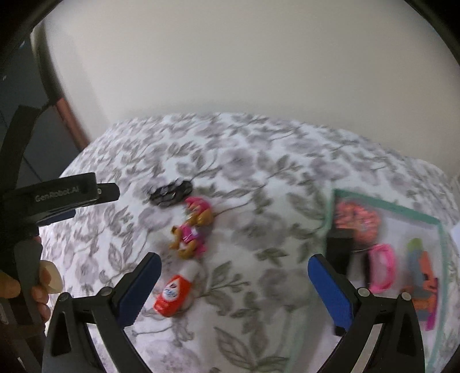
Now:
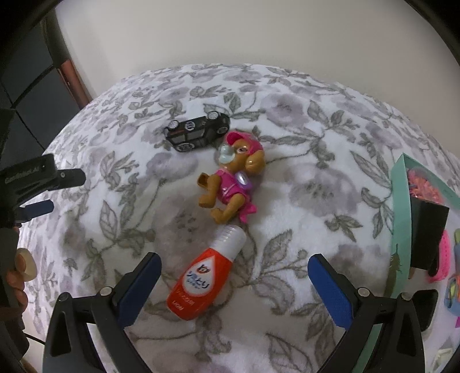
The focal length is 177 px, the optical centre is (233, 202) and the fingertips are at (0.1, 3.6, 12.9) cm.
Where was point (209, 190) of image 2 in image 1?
[175, 238]
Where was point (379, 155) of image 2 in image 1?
[318, 191]
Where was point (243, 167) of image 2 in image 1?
[195, 222]
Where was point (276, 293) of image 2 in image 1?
[220, 301]
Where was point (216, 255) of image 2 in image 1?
[180, 278]
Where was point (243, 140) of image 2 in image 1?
[196, 203]
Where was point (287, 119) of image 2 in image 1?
[237, 173]
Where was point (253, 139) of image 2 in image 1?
[202, 202]
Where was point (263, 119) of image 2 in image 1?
[220, 175]
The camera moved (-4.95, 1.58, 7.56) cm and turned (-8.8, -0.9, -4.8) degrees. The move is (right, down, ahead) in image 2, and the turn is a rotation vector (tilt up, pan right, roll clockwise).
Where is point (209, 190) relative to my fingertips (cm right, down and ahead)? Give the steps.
Same point in image 1: (175, 238)
Lens distortion: too large to triangulate
Depth ≈ 12.8 cm
Right of the camera = (x − centre x) × depth / focal length = (209 − 233) × 12.8 / 177 = -1.7 cm
Down from the camera = (y − centre y) × depth / focal length = (190 − 202) × 12.8 / 177 = -0.9 cm
Offset = (right, down, depth) − fingertips = (-1.7, -0.9, 12.8) − (0.1, 3.6, 12.9) = (-1.8, -4.5, -0.1) cm
Between the fingers? no
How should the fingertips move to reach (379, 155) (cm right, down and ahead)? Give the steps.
Same point in image 1: (318, 191)
Lens distortion: too large to triangulate
Depth ≈ 15.7 cm
Right of the camera ≈ 18.1 cm
Down from the camera ≈ -5.7 cm
Offset = (right, down, depth) − fingertips = (18.1, -5.7, 15.7) − (0.1, 3.6, 12.9) = (18.0, -9.3, 2.8) cm
Between the fingers? no
